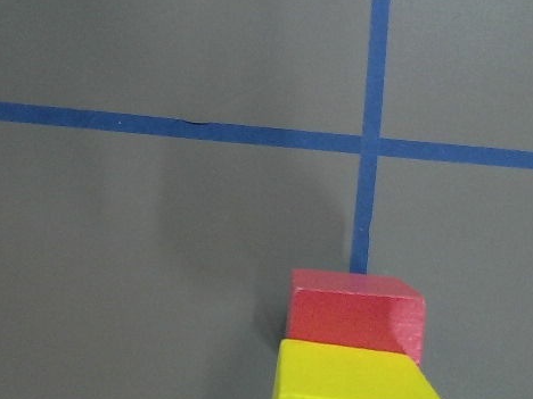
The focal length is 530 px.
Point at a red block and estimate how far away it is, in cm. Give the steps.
Position in the image: (355, 310)
Endpoints: (291, 298), (424, 324)
Size in the image = √((424 − 291)² + (324 − 298)²) = 136 px
True size ≈ 5.5 cm
Distance from the camera = focal length × true size ÷ size in the image = 530 × 5.5 ÷ 136 = 21.4 cm
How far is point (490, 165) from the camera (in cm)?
29.6
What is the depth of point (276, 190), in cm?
29.0
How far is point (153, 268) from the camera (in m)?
0.289
